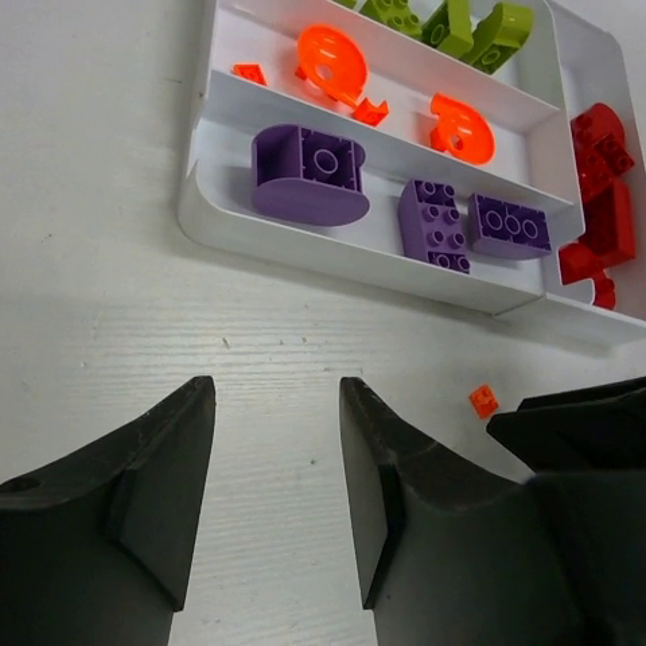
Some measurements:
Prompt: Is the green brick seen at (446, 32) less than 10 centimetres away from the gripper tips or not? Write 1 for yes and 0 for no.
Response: 0

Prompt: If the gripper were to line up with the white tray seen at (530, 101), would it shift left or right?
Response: right

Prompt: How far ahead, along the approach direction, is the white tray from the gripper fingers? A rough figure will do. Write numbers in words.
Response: twenty-eight centimetres

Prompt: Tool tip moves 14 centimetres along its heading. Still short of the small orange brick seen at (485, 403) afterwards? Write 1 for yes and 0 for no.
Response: 0

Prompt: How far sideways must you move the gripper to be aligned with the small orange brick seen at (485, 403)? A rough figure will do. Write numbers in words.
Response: twelve centimetres to the right

